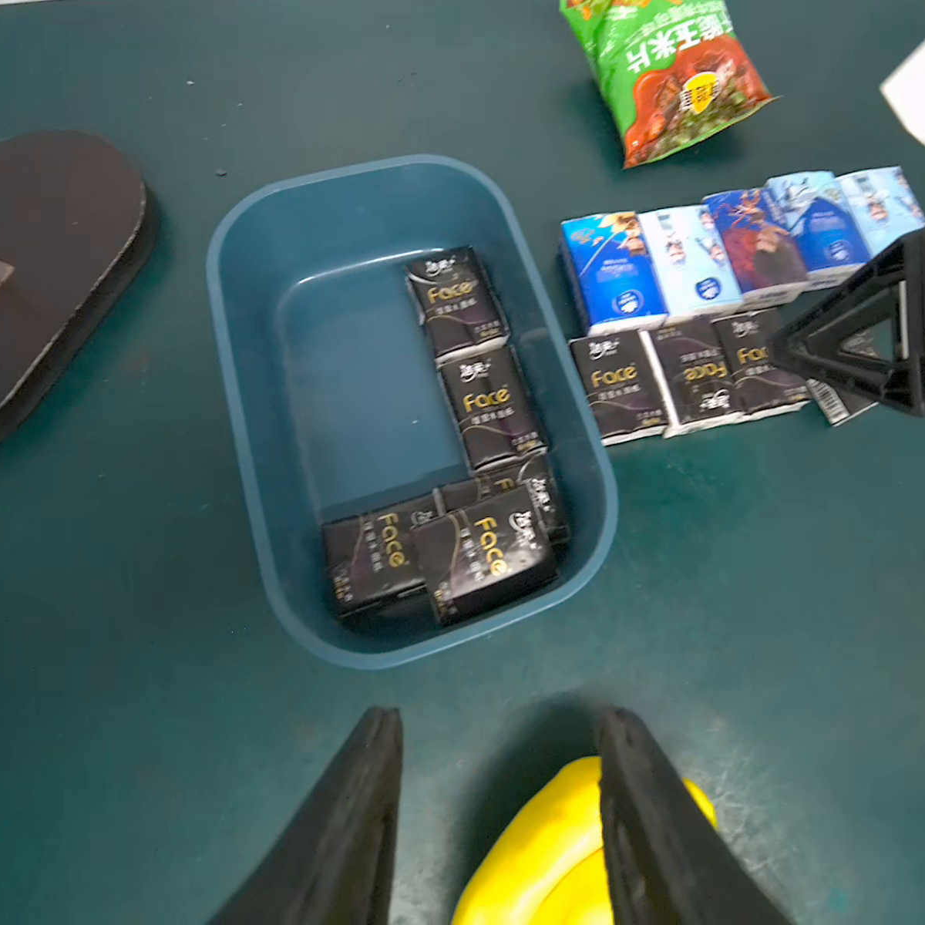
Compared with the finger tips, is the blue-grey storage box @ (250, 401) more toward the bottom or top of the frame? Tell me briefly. The blue-grey storage box @ (250, 401) is nearer the top of the frame than the finger tips.
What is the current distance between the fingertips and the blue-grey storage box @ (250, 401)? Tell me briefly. The fingertips are 21.0 cm from the blue-grey storage box @ (250, 401).
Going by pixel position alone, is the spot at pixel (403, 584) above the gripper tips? Yes.
